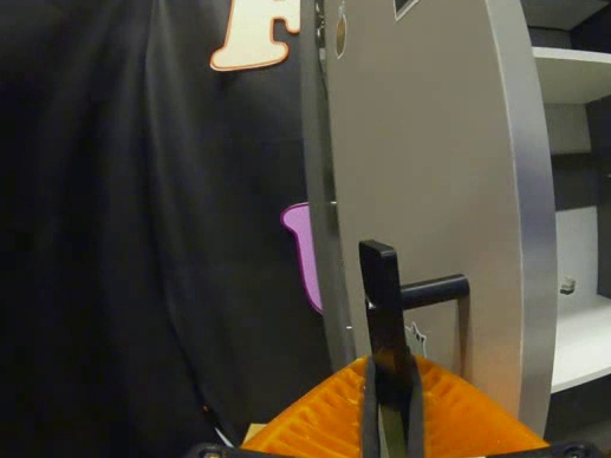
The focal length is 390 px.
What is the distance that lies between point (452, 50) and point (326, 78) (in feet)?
0.665

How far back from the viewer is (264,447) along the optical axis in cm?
8.5

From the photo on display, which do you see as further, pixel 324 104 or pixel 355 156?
pixel 324 104

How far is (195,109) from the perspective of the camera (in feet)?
2.357

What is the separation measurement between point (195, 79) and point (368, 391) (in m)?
0.766

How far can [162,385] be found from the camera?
27.41 inches

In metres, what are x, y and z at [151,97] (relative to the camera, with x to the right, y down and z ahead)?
(-0.347, -0.303, 0.726)

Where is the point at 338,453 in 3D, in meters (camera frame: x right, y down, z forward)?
(0.004, 0.066, 0.082)

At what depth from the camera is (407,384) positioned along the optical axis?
0.374ft

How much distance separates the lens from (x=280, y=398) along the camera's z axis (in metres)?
0.819

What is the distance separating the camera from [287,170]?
2.359 ft

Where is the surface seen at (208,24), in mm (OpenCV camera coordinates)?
(-238, -486, 693)

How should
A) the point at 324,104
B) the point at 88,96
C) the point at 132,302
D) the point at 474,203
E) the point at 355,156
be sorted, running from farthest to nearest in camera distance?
the point at 132,302 > the point at 88,96 > the point at 324,104 > the point at 355,156 > the point at 474,203

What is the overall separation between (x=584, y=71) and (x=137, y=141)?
31.51 inches

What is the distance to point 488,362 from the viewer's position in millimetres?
121

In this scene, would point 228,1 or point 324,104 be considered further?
point 228,1

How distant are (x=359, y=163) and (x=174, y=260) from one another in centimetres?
63.0

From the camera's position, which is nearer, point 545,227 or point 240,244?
point 545,227

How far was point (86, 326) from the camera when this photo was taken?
0.522 m

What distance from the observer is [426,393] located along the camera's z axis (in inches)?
4.35

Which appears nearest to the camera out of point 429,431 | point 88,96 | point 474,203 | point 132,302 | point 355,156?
point 429,431

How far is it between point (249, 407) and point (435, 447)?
2.893 ft

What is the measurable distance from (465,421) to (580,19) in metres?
0.724
